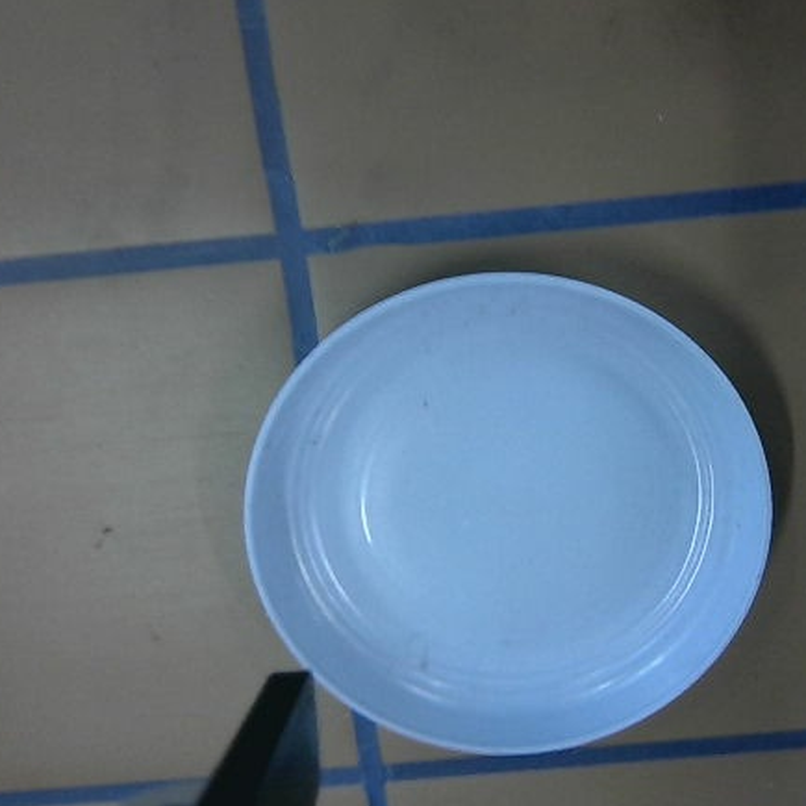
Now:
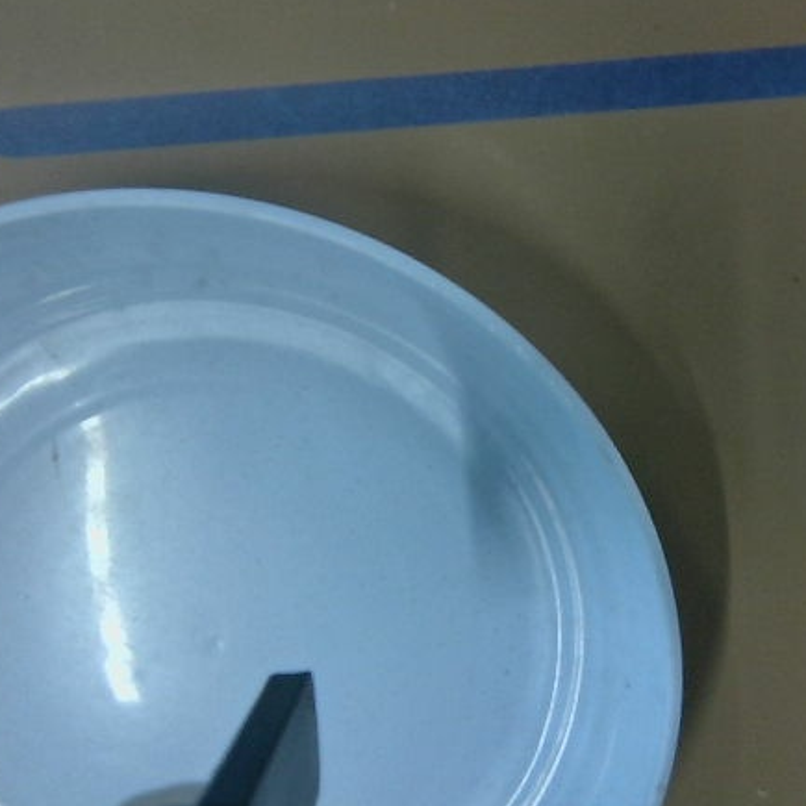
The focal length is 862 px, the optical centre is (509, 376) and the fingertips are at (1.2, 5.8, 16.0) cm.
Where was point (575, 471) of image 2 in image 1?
[715, 411]
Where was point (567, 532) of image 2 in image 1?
[708, 443]
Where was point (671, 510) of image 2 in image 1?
[766, 432]
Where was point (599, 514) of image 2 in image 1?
[726, 433]
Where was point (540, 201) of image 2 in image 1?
[697, 264]
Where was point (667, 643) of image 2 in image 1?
[763, 501]
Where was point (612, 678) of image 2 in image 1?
[729, 522]
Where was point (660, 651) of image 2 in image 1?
[758, 505]
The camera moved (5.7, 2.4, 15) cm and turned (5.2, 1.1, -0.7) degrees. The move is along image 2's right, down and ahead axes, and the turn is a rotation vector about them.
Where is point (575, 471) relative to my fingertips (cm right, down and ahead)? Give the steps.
Same point in image 1: (715, 411)
Lens distortion: small
Without the rotation = (715, 411) rotated by (-5.2, -1.1, 0.7) degrees = (698, 492)
Parallax in x = 698 - 575 = 123 px
Pixels from centre = 698 - 509 = 189 px
Depth = (focal length * move right - pixels from centre * move ahead) / parallax = (862 * 5.7 - 189 * 15) / 123 = (4913.4 - 2835) / 123 = 2078.4 / 123 = 16.9 cm
Right of the camera = (x - centre x) * depth / focal length = (575 - 509) * 16.9 / 862 = 1.3 cm
Down from the camera = (y - centre y) * depth / focal length = (471 - 376) * 16.9 / 862 = 1.9 cm
From the fingertips = (right, down, depth) - fingertips = (1.3, 1.9, 16.9) - (1.2, 5.8, 16.0) = (0.1, -3.9, 0.9) cm
Would the fingertips close on that exact spot? no
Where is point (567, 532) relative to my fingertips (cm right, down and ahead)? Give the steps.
Same point in image 1: (708, 443)
Lens distortion: small
Without the rotation = (708, 443) rotated by (-5.2, -1.1, 0.7) degrees = (691, 524)
Parallax in x = 691 - 567 = 124 px
Pixels from centre = 691 - 509 = 182 px
Depth = (focal length * move right - pixels from centre * move ahead) / parallax = (862 * 5.7 - 182 * 15) / 124 = (4913.4 - 2730) / 124 = 2183.4 / 124 = 17.6 cm
Right of the camera = (x - centre x) * depth / focal length = (567 - 509) * 17.6 / 862 = 1.2 cm
Down from the camera = (y - centre y) * depth / focal length = (532 - 376) * 17.6 / 862 = 3.2 cm
From the fingertips = (right, down, depth) - fingertips = (1.2, 3.2, 17.6) - (1.2, 5.8, 16.0) = (0.0, -2.6, 1.6) cm
Would the fingertips close on that exact spot? no
